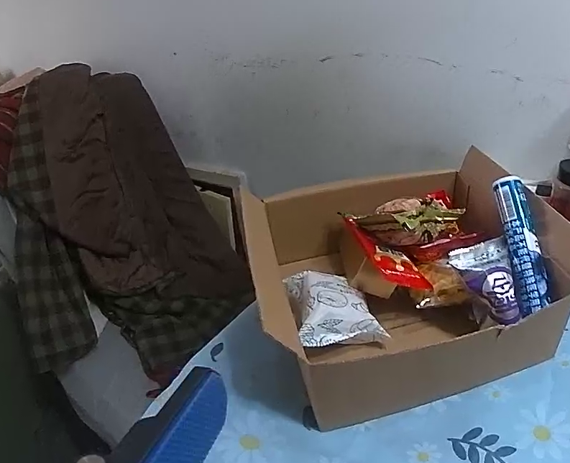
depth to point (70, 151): 71.5 centimetres
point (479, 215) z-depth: 45.5 centimetres
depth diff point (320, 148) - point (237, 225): -23.3 centimetres
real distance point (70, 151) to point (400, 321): 62.9 centimetres
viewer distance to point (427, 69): 65.1 centimetres
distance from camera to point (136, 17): 101.4 centimetres
